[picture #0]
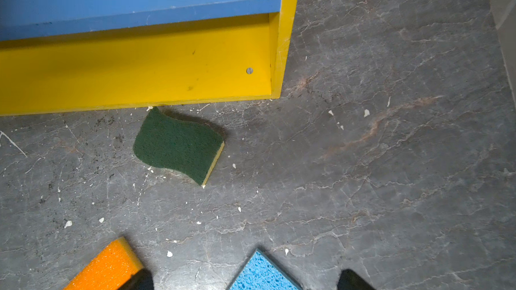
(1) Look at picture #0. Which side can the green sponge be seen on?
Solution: Left.
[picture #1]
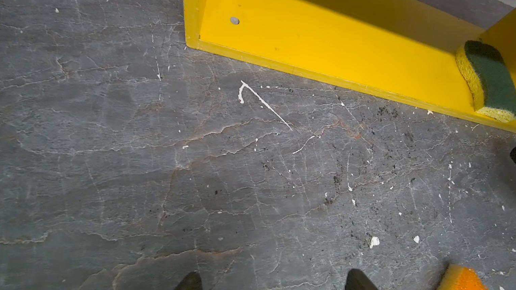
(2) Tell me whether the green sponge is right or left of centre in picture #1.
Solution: Right.
